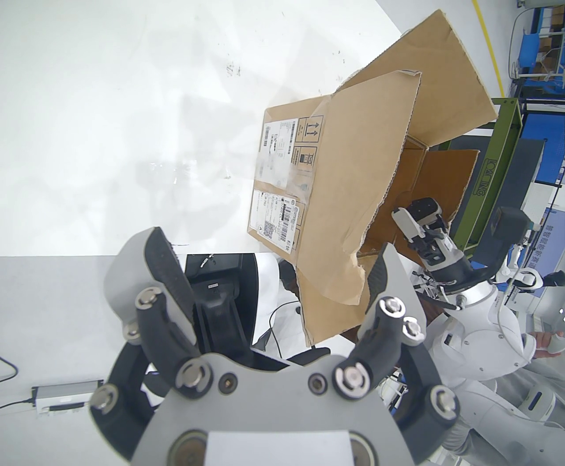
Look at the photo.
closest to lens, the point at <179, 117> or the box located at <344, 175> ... box located at <344, 175>
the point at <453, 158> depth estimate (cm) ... 34.8
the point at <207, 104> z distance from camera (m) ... 0.318
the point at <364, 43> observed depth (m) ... 0.443
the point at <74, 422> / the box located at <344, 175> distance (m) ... 1.602
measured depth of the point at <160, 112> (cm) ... 28.7
